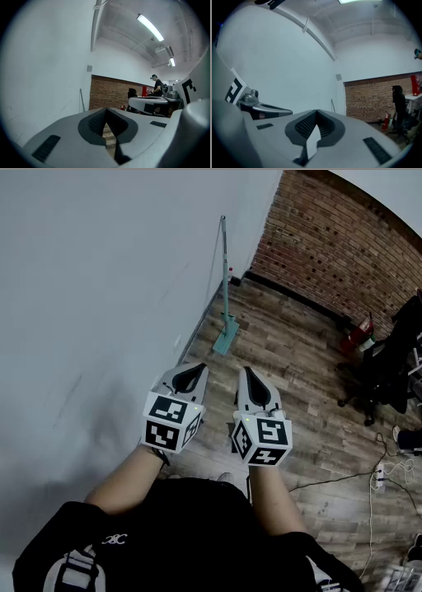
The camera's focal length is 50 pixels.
Is the spot at (111,102) nearer than 90 cm to the camera or not? Answer: No.
Find the distance between the spot at (101,65) and the camera. (in cm) Answer: About 162 cm.
What's the z-distance of the spot at (137,49) from the camera (cm)? Answer: About 187 cm.
Does the camera see the spot at (85,43) from a shorter distance than the spot at (91,52)? Answer: Yes.
